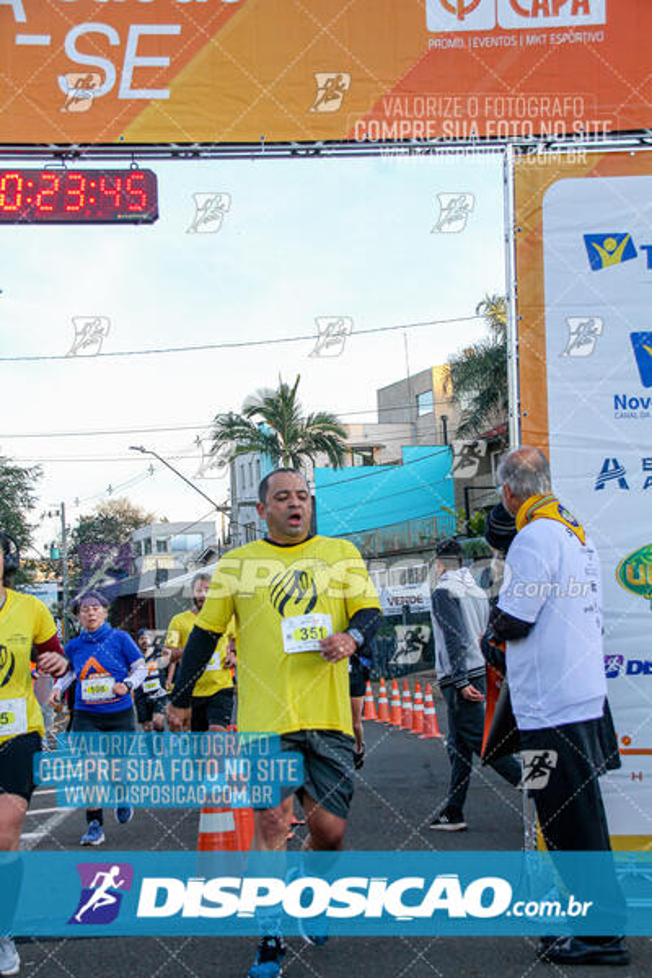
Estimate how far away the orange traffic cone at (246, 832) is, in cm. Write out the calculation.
Opposite edges: (244, 808), (246, 851)
True size ~ 27.1 cm
Apparent size = sqrt((246 - 244)**2 + (851 - 808)**2) = 43 px
Focal length ~ 1010 px
Distance = focal length * true size / apparent size = 1010 * 27.1 / 43 = 636.5 cm
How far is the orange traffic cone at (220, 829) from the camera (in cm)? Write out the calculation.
Opposite edges: (217, 808), (217, 851)
True size ~ 25.6 cm
Apparent size = 851 - 808 = 43 px
Distance = focal length * true size / apparent size = 1010 * 25.6 / 43 = 601.3 cm
